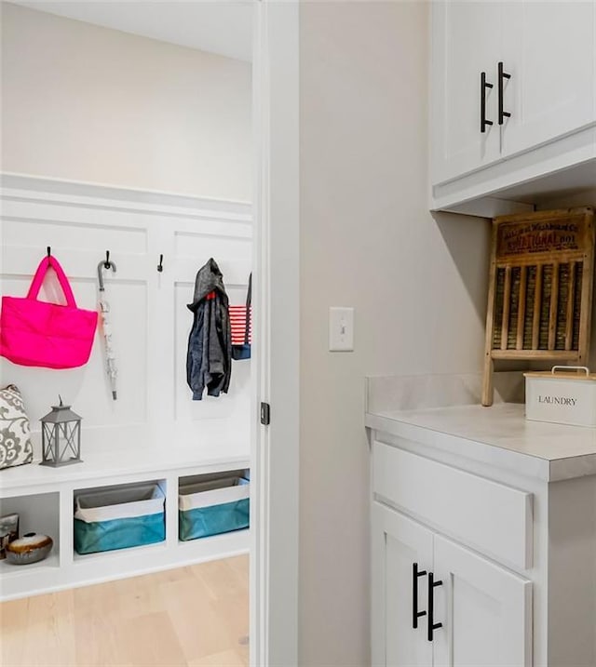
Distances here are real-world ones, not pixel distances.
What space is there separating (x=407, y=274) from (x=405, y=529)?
70 centimetres

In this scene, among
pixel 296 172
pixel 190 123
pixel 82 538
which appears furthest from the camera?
pixel 190 123

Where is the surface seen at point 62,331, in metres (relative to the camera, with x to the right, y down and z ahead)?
(-1.22, -0.01, 2.61)

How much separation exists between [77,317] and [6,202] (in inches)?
26.4

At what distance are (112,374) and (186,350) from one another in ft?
1.44

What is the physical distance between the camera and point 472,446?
3.46ft

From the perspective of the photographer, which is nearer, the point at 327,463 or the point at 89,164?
the point at 327,463

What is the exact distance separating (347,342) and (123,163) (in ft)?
6.75

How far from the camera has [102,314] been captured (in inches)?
108

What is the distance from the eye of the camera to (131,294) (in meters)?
2.83

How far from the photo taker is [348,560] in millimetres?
1389

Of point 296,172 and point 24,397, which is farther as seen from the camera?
point 24,397

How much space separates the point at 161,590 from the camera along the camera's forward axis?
7.65ft

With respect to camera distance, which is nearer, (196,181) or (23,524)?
(23,524)

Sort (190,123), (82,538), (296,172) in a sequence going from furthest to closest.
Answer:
(190,123) → (82,538) → (296,172)

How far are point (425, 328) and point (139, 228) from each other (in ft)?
6.34

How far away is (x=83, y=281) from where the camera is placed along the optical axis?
107 inches

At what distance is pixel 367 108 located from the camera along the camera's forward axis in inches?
56.4

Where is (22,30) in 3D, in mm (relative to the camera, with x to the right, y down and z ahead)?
(-1422, -1569, 2607)

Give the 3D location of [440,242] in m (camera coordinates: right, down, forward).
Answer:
(0.44, -0.28, 1.54)

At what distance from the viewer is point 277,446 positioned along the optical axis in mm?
1303

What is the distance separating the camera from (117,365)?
2795 millimetres

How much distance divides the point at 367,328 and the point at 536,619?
30.3 inches
